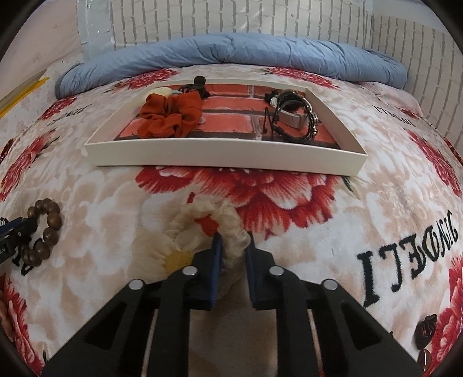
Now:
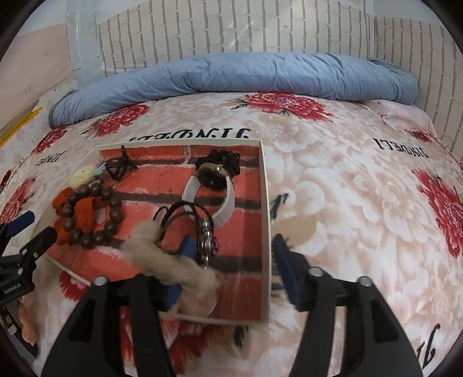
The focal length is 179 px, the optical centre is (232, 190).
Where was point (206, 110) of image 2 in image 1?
[241, 73]
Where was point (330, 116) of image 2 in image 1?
[338, 88]
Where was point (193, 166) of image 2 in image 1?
[260, 99]
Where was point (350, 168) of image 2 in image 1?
[363, 114]
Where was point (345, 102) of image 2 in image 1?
[345, 82]
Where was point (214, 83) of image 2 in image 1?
[238, 55]
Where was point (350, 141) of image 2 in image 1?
[357, 103]
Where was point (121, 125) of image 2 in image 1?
[154, 81]
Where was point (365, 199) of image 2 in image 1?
[377, 130]
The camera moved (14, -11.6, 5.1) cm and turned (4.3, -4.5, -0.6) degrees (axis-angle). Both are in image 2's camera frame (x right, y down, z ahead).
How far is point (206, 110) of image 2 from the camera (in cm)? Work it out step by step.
Same point in image 1: (241, 73)
Lens distortion: too large to triangulate
Depth ≈ 43.9 cm
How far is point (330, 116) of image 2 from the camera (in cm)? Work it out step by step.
Same point in image 1: (338, 88)
Lens distortion: too large to triangulate
Depth ≈ 41.2 cm
